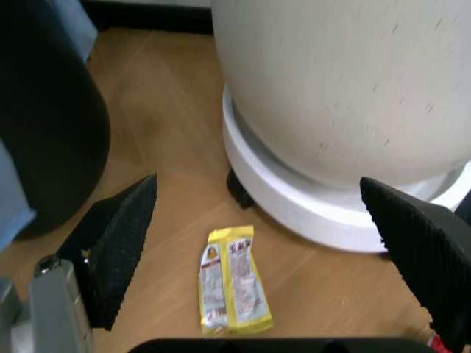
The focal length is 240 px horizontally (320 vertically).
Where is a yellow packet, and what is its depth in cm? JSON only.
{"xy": [229, 259], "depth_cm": 41.1}
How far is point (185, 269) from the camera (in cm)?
43.4
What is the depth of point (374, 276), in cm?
41.1
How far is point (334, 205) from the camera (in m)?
0.351
